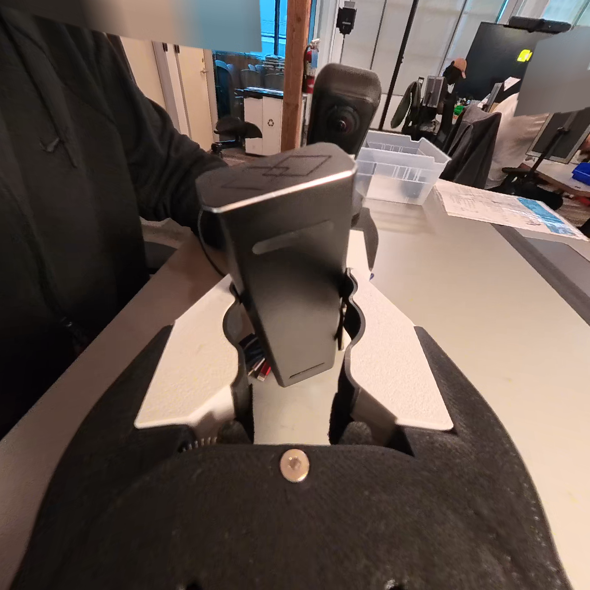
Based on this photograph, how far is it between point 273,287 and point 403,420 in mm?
65

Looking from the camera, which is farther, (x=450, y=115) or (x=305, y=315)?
(x=450, y=115)

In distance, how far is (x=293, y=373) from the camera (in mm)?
165

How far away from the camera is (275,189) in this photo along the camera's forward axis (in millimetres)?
76

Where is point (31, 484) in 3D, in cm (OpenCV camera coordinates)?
(-16.9, 12.1, 15.8)

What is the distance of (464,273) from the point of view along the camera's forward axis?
384 millimetres

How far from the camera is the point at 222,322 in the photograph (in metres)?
0.09

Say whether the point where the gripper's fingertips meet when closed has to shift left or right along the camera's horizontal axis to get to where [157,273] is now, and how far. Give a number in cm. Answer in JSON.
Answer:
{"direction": "left", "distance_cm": 17.6}

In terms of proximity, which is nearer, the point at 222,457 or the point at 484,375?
the point at 222,457

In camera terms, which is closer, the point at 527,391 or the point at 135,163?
the point at 527,391

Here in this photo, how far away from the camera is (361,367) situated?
0.08 m

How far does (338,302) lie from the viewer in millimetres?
128

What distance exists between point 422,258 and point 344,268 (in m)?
0.35

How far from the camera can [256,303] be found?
10.6cm

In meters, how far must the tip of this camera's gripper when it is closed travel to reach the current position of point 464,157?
2.38

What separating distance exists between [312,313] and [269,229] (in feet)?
0.18

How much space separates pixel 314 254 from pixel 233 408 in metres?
0.06

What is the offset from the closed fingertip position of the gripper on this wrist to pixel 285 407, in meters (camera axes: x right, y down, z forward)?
(-0.007, 0.108, 0.056)

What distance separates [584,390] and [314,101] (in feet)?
1.21

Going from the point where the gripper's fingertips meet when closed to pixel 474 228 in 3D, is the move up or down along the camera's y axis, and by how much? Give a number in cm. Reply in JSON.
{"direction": "up", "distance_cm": 12.5}

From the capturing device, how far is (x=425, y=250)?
1.403ft

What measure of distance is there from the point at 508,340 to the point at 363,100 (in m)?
0.30

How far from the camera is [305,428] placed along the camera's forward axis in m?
0.20

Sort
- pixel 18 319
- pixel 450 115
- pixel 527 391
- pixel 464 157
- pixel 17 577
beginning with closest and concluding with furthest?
pixel 17 577, pixel 18 319, pixel 527 391, pixel 464 157, pixel 450 115

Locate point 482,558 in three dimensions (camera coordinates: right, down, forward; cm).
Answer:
(3.0, 4.3, 4.0)

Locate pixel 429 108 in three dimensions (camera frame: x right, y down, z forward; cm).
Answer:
(187.7, -259.2, 344.9)

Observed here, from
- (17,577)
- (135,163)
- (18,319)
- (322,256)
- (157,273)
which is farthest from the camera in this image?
(135,163)
